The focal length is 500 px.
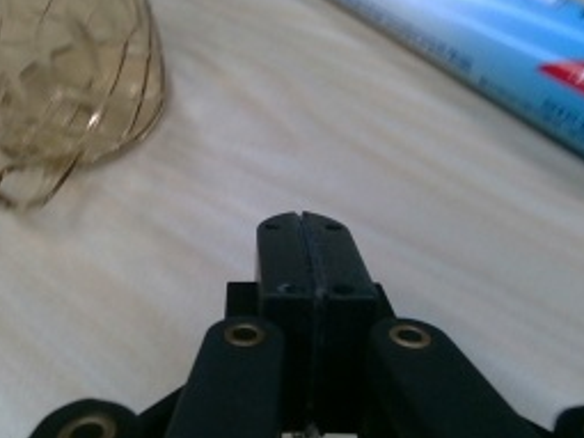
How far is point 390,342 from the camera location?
72 millimetres

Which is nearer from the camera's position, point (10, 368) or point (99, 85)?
point (10, 368)

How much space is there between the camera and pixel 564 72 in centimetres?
15.9

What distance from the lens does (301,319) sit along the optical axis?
80mm

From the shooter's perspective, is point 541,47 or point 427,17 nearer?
point 541,47

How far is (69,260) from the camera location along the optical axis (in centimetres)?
15.7

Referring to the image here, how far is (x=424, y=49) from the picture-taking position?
190 millimetres

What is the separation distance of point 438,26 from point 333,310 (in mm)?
139

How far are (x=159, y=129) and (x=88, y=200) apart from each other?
1.47 inches

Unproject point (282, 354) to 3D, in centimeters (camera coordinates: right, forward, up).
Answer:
(-0.1, 6.9, -1.9)

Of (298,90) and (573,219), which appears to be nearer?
(573,219)

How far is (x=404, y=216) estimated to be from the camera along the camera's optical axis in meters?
0.165

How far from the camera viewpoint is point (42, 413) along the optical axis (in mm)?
134

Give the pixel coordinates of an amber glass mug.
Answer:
[21, 53]

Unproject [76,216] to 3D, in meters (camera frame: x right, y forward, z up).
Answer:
(-0.074, 0.165, 0.001)

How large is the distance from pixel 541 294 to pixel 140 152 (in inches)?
5.44

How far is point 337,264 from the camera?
0.088 metres

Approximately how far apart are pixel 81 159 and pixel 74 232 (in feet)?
0.090
